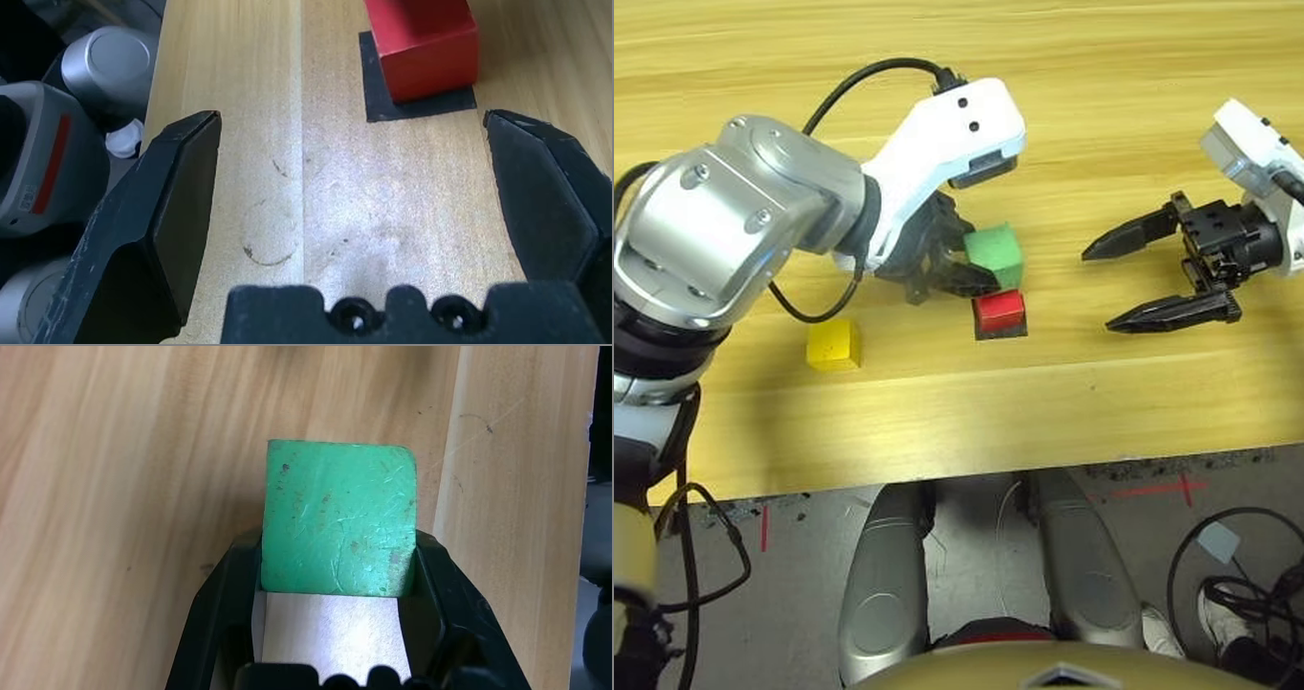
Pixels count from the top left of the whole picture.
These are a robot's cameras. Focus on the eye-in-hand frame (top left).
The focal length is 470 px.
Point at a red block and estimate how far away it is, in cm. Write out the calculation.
Position in the image: (420, 41)
Endpoints: (374, 46), (475, 21)
Size in pixels = sqrt((475 - 374)**2 + (46 - 21)**2) = 104 px
Actual size ~ 4.0 cm
Distance = focal length * actual size / size in pixels = 470 * 4.0 / 104 = 18.1 cm
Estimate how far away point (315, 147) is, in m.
0.222
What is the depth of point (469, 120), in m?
0.206
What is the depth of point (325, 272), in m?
0.191
